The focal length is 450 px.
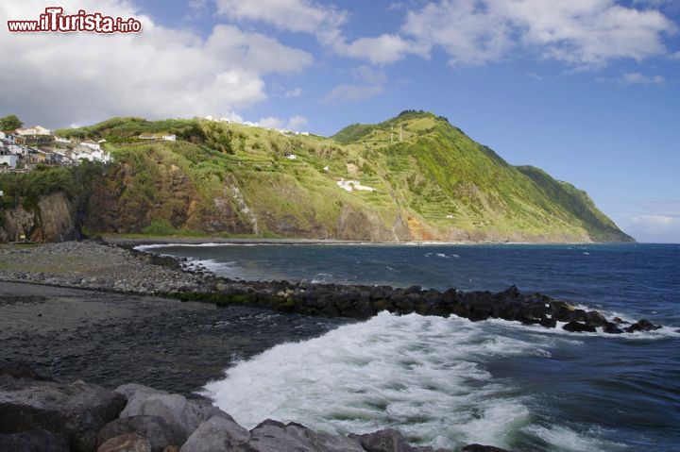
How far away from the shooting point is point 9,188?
53531mm

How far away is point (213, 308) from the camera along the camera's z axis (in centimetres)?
2238

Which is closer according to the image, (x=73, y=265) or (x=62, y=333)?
(x=62, y=333)

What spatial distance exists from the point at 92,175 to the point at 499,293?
7560 cm

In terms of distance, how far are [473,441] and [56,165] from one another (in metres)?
88.7

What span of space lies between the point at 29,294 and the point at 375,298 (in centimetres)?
1734

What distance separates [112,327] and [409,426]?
12.0 m

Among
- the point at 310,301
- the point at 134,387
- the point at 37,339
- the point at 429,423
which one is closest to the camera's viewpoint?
the point at 134,387

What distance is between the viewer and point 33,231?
5531cm

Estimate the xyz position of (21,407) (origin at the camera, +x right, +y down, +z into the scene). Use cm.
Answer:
(-431, 245, 612)

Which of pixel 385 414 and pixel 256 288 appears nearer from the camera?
pixel 385 414

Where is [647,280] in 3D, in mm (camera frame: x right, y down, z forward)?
(31177, 5555, 45906)

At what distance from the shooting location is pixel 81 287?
25219 mm

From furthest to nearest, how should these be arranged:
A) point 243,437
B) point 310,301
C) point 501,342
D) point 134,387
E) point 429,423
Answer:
1. point 310,301
2. point 501,342
3. point 429,423
4. point 134,387
5. point 243,437

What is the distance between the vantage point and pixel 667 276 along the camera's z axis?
50719 millimetres

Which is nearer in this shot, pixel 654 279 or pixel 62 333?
pixel 62 333

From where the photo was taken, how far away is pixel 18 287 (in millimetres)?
24094

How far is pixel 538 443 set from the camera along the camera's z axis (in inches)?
349

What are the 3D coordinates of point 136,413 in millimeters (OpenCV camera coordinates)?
(-3016, 2785, 6707)

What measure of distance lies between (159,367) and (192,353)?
5.24 feet

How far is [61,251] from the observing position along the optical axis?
140 ft

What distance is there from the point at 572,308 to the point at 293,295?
15739 millimetres

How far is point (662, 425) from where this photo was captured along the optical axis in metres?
10.2
